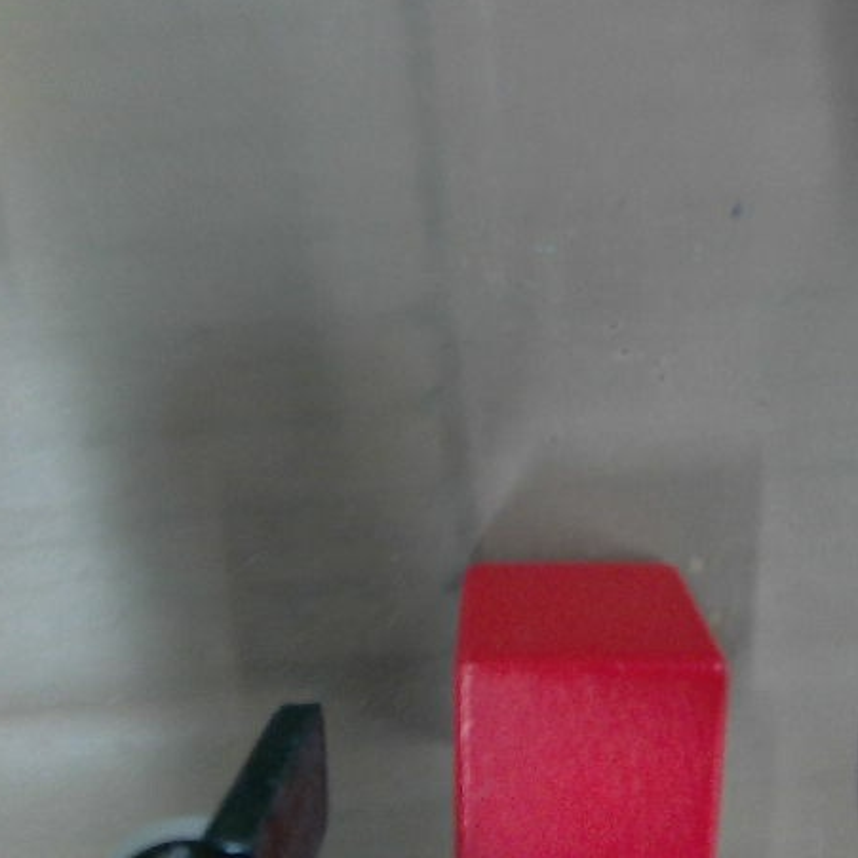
Question: How far apart are the jaw tips and the red block?
Answer: approx 10 mm

